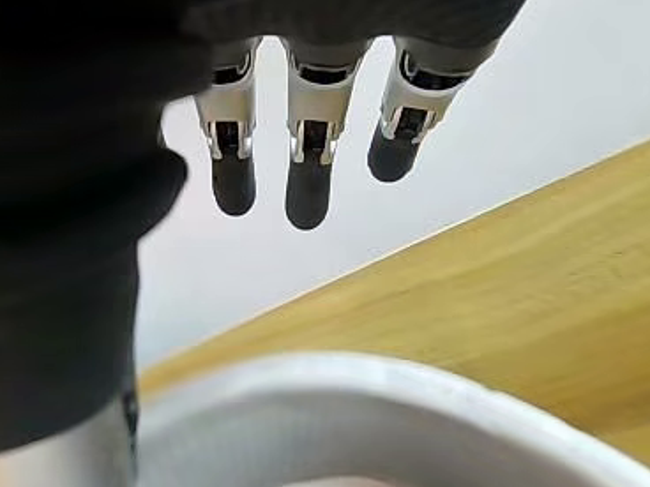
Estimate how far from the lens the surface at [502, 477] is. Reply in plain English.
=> It's 12.4 cm away.
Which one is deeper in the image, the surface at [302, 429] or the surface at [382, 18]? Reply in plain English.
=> The surface at [302, 429] is further away.
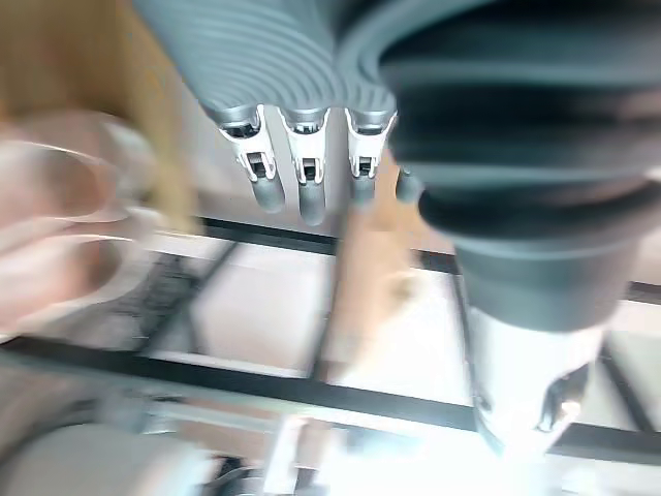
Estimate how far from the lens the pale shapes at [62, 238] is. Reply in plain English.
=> It's 29.5 cm away.
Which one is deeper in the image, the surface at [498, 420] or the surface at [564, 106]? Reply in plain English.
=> The surface at [498, 420] is further away.
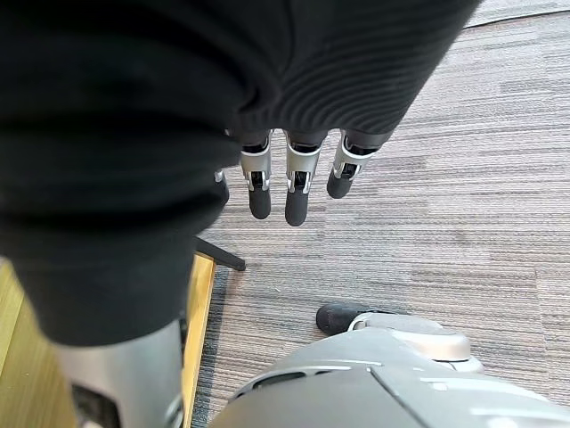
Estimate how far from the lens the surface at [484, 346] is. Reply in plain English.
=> It's 44.1 cm away.
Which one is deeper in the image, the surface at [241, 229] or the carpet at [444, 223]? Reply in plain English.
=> The surface at [241, 229] is further away.
